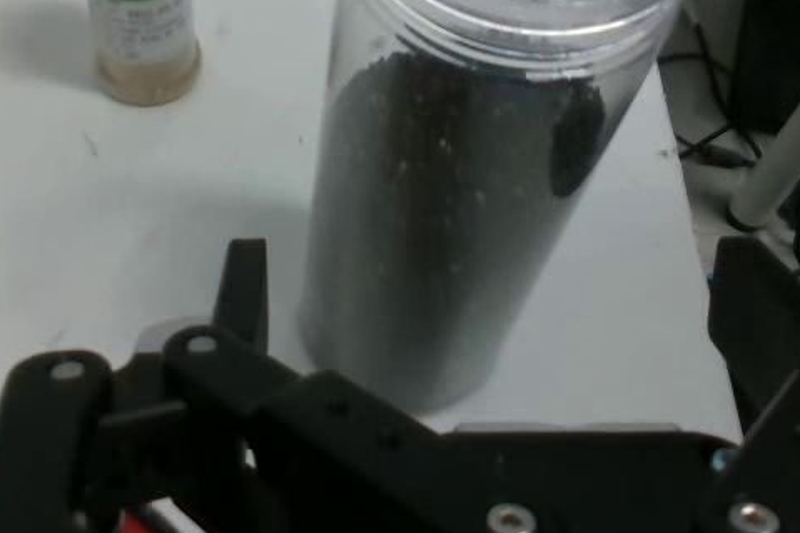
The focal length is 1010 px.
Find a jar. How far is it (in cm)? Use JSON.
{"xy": [453, 117], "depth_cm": 18.5}
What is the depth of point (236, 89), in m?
0.368
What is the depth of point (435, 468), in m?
0.101
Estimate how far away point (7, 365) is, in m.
0.303
